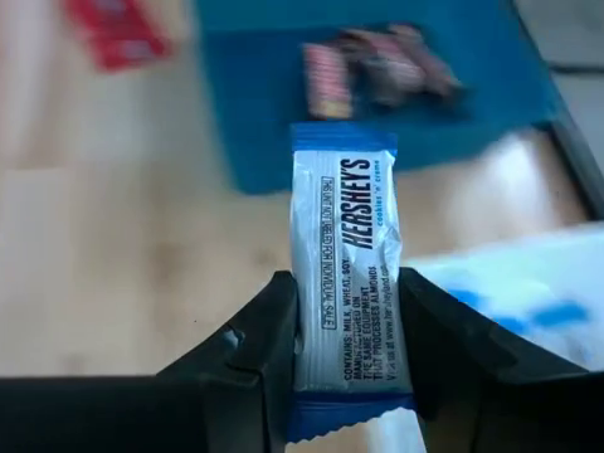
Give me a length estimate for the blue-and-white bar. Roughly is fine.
8cm
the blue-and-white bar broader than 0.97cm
yep
